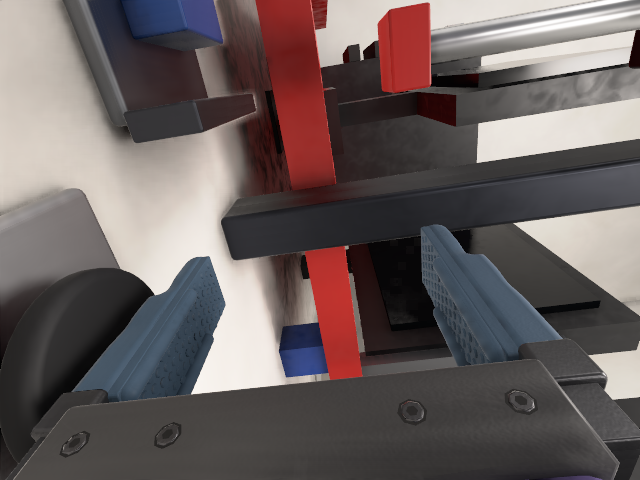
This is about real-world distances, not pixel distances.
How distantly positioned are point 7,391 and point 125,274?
0.05 m

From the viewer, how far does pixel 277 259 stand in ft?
1.91

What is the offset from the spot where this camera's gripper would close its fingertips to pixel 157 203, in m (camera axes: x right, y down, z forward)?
(-0.108, -0.038, 0.070)

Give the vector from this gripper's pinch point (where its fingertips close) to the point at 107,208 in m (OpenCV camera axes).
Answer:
(-0.111, -0.030, 0.021)

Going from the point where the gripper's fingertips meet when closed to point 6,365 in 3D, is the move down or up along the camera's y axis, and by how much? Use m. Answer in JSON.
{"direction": "down", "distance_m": 0.020}

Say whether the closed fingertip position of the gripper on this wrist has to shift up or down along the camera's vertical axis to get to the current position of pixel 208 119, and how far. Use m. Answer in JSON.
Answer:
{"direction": "up", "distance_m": 0.083}

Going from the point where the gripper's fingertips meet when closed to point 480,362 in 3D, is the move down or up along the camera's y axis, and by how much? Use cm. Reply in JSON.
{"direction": "down", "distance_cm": 2.1}

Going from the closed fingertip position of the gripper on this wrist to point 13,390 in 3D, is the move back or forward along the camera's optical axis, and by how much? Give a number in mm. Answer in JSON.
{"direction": "back", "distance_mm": 68}

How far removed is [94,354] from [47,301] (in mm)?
23

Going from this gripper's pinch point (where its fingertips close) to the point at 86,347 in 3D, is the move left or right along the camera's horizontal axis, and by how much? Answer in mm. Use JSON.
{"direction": "left", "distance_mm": 73}

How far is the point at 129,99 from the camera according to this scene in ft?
0.61

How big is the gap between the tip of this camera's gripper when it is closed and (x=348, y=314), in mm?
318

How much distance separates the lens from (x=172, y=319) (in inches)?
4.34

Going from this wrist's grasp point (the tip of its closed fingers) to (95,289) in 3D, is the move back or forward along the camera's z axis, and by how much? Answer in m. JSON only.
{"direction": "back", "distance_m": 0.042}

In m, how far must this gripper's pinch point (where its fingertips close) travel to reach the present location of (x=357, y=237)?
0.19

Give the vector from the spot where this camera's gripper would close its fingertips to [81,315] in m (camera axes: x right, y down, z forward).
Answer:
(-0.074, 0.011, -0.049)

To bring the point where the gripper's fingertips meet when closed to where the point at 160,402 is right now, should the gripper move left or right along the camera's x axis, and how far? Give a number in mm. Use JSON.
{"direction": "left", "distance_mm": 31}

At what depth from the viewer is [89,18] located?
0.540ft

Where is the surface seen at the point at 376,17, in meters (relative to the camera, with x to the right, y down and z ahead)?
(0.264, -1.038, 1.541)
